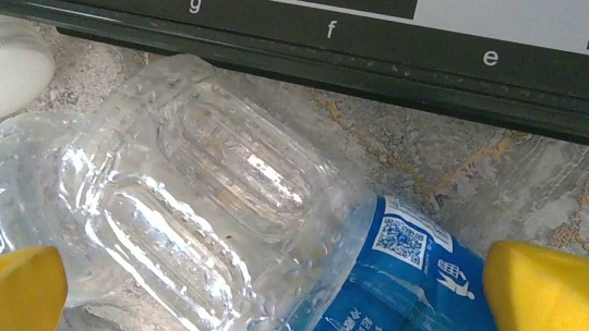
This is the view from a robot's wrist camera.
### If you removed whichever of the blue label at 411,305 or the Pocari bottle at 233,231 is further left in the image, which would remain?
[A] the blue label
[B] the Pocari bottle
A

### Starting from the middle of the photo, should the arm slide right or left to touch the blue label at 411,305?
[A] left
[B] right
B

